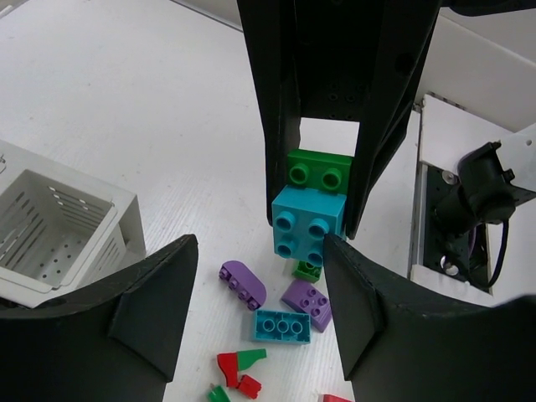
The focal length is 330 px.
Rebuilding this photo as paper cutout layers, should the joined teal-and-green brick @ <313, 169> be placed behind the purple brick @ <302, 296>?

no

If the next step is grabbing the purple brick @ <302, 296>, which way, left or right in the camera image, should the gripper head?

right

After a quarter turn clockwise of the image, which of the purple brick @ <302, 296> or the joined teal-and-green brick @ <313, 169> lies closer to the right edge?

the joined teal-and-green brick

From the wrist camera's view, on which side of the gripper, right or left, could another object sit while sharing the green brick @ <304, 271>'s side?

right

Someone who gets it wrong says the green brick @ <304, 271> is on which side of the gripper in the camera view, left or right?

left

